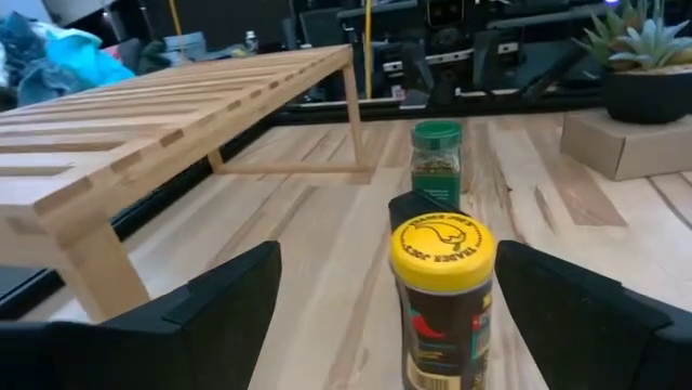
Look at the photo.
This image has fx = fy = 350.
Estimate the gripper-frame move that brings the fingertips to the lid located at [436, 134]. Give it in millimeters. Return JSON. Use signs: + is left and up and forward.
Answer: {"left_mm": -63, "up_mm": 5, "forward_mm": 201}
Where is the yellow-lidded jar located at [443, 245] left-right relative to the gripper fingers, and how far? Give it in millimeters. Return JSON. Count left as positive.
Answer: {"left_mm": -33}
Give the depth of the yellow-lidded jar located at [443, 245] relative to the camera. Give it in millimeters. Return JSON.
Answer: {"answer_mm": 159}
